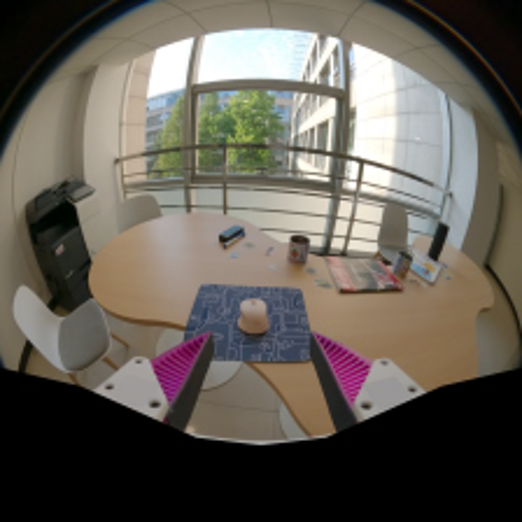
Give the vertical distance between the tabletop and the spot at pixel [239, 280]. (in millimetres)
0
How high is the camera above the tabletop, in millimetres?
393
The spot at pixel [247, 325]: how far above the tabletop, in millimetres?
25
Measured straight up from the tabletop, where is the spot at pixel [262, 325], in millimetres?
27
